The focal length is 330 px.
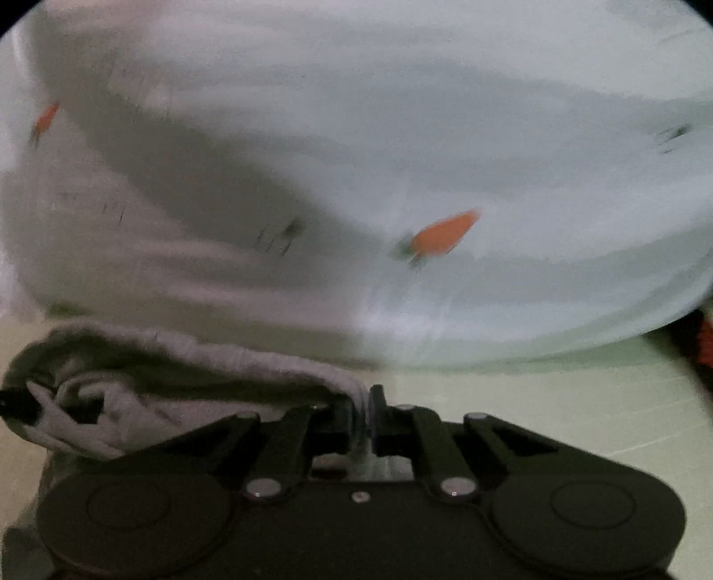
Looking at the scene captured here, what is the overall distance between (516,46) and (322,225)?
18.5 cm

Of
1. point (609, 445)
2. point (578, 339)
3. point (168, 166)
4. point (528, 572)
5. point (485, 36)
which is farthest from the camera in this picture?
point (578, 339)

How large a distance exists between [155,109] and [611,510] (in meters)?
0.284

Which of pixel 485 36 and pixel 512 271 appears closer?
pixel 485 36

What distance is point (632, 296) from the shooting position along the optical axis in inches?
10.27

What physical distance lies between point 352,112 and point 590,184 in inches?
7.09

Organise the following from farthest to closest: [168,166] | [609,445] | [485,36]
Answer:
[609,445]
[168,166]
[485,36]

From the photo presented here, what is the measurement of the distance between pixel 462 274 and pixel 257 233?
15.9cm

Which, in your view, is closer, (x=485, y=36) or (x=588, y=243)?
(x=485, y=36)

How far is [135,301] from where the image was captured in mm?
308

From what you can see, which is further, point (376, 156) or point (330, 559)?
point (376, 156)

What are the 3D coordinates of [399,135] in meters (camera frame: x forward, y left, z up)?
(0.184, -0.023, 0.107)

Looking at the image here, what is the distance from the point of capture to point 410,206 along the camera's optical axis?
0.213 meters

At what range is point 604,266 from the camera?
0.773 ft

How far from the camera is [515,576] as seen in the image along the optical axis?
3.2 cm

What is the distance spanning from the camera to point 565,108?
0.534ft

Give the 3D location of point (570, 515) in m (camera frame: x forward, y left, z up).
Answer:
(0.041, -0.036, -0.036)

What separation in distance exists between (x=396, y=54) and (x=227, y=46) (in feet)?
0.339

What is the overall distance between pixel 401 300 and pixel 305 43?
0.674 ft

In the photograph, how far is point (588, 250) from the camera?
0.226 m

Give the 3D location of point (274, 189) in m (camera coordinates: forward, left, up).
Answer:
(0.209, 0.059, 0.081)

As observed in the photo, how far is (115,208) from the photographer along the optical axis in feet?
0.735

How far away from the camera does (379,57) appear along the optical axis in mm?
154
